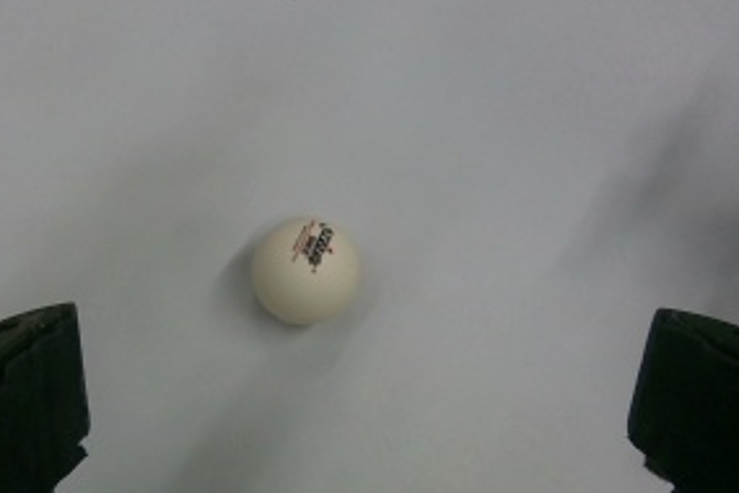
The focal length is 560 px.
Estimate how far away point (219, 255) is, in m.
0.23
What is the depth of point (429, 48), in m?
0.28
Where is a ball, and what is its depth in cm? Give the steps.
Position in the image: (304, 271)
Edge pixels: (252, 272), (359, 272)
Size in pixels = 359 - 252 = 107 px
True size ≈ 3.8 cm
Depth = focal length * true size / size in pixels = 560 * 3.8 / 107 = 19.9 cm
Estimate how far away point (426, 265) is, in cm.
24.0
